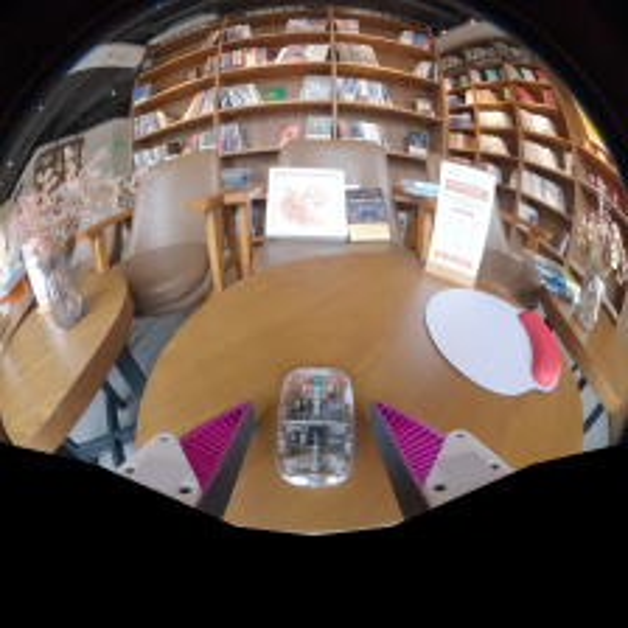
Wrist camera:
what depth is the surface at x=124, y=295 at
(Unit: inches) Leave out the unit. 14.3
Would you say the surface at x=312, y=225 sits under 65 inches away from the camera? Yes.
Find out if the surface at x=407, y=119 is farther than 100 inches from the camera No.
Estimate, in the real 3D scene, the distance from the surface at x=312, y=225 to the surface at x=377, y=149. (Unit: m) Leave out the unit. 0.468
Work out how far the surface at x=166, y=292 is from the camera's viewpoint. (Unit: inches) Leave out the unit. 24.4
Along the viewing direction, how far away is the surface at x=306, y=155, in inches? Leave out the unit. 34.1
